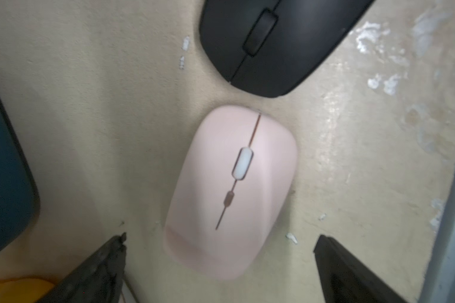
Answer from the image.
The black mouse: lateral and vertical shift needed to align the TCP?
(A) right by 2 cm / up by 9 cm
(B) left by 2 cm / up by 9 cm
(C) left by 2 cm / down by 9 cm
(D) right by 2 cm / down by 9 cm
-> A
